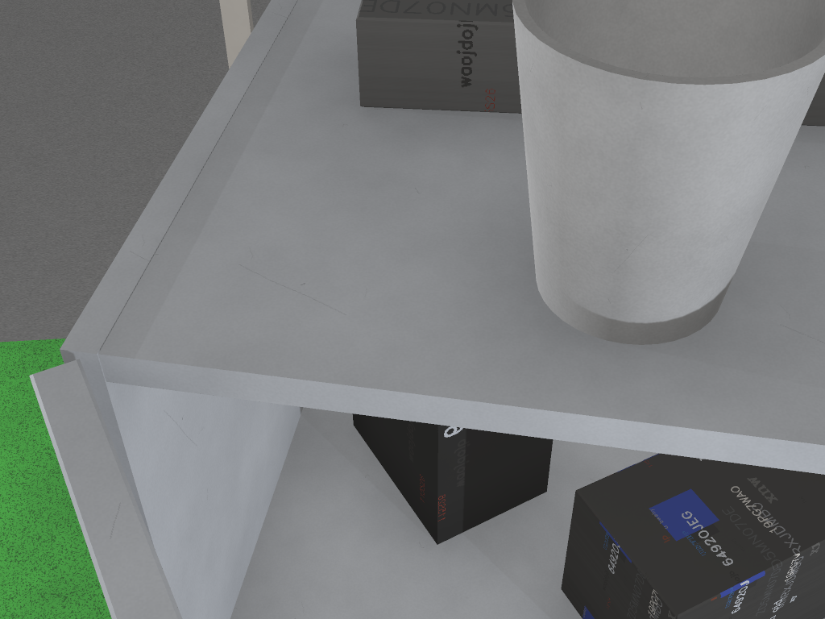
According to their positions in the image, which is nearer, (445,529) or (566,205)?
(566,205)

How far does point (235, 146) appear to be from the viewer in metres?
0.374

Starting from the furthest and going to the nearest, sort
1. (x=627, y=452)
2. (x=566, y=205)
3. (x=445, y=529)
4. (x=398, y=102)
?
(x=627, y=452) > (x=445, y=529) > (x=398, y=102) > (x=566, y=205)

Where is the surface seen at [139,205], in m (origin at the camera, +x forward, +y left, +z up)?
(2.527, 0.647, 0.245)

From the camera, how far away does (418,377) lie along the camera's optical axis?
29.0 cm

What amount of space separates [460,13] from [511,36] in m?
0.020

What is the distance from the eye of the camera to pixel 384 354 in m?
0.297

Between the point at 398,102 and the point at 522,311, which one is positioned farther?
the point at 398,102

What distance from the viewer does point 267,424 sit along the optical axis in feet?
1.595

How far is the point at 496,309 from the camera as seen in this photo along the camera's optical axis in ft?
1.018

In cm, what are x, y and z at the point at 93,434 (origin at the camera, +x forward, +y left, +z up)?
(27.7, 8.3, -3.2)

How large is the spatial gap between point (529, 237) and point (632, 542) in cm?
13.8

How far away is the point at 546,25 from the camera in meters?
0.284

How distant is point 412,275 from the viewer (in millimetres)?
322

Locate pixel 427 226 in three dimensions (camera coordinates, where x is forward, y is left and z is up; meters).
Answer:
(0.340, -0.005, 0.027)

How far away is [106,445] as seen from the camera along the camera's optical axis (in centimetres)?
27.4

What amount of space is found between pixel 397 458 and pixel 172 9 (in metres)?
3.033

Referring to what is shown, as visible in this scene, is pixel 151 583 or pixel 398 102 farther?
pixel 398 102

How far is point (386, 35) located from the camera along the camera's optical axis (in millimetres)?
371

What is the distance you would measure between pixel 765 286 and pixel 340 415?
10.94 inches

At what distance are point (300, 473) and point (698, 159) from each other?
1.050ft

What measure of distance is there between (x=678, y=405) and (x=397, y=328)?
8.1 cm

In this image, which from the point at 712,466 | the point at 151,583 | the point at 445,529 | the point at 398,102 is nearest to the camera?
the point at 151,583
